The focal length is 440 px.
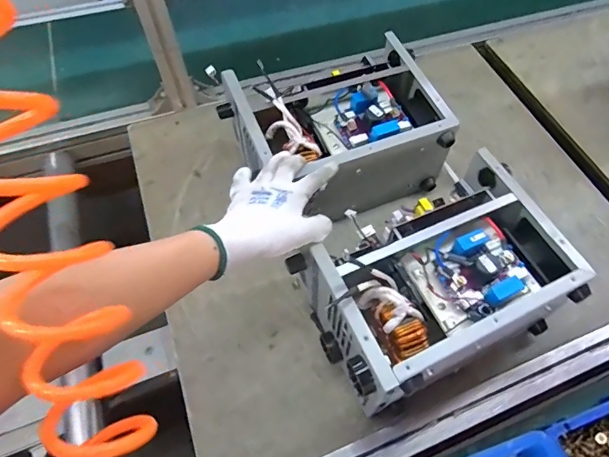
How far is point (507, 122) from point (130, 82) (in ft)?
2.38

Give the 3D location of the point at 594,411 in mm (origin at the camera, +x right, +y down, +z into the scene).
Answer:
(305, 192, 444)

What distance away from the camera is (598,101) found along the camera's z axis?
2.679 feet

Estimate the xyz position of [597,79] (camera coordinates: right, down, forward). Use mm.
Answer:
(613, -313, 860)

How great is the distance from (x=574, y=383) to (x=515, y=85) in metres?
0.56

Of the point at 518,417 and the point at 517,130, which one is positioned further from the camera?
the point at 517,130

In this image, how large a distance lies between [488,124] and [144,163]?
2.016 ft

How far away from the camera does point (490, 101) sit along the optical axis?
0.81m

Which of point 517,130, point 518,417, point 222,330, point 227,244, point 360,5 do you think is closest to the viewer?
point 227,244

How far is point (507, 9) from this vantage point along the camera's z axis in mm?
1001

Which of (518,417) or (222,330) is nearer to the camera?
(518,417)

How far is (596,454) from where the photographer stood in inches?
18.22

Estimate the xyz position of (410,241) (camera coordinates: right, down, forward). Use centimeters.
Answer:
(11.9, 1.4, 48.4)

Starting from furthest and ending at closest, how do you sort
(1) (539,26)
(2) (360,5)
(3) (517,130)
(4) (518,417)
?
(2) (360,5) → (1) (539,26) → (3) (517,130) → (4) (518,417)

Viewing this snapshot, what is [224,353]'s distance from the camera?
59.0 centimetres

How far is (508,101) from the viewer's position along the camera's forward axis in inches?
31.49

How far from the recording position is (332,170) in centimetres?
52.7

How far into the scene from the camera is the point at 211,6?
1022 millimetres

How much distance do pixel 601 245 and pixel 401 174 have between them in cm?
33.6

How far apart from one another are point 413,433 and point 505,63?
0.74 meters

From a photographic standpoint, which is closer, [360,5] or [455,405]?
[455,405]

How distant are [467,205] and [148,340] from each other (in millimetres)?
628

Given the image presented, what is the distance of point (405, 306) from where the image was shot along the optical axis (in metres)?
0.46
